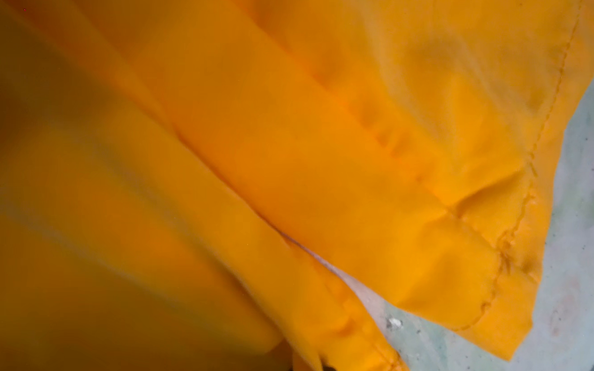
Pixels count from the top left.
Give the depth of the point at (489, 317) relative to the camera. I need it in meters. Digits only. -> 0.118
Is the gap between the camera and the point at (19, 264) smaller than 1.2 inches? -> no
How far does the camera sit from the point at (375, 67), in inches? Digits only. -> 3.6
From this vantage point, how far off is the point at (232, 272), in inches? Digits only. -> 3.3
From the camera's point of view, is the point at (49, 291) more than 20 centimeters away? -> no
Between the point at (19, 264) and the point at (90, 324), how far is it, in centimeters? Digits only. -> 2.1
